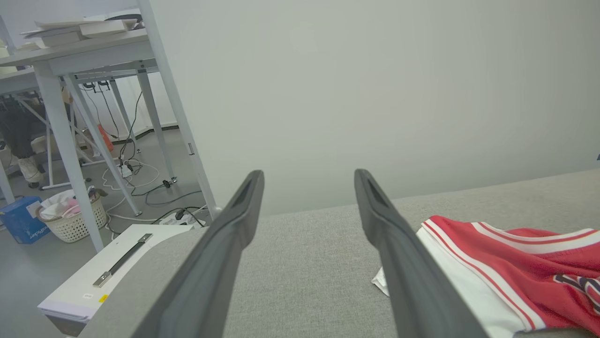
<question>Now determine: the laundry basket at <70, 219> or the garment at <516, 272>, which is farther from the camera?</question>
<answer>The laundry basket.</answer>
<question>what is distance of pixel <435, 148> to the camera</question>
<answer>60.0 cm.</answer>
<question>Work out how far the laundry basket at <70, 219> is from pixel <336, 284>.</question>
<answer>129.8 cm.</answer>
